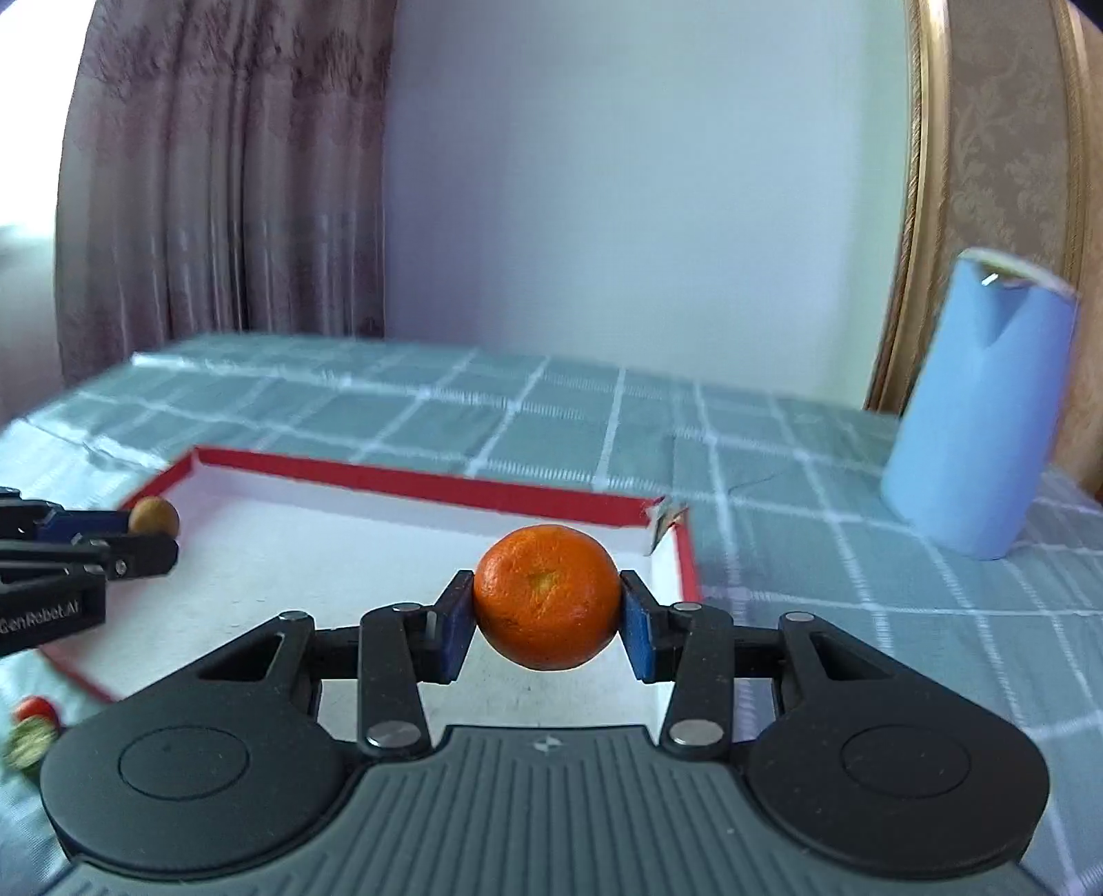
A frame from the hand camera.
The horizontal direction the orange near x=545, y=586 must move in the image to reach the tray near x=327, y=540 is left.
The light blue kettle near x=970, y=452 reaches the tray near x=327, y=540 after moving, by the camera's directions, 45.3 centimetres to the left, 5.2 centimetres down and 1.7 centimetres back.
toward the light blue kettle, the camera-relative depth direction for the orange near x=545, y=586: farther
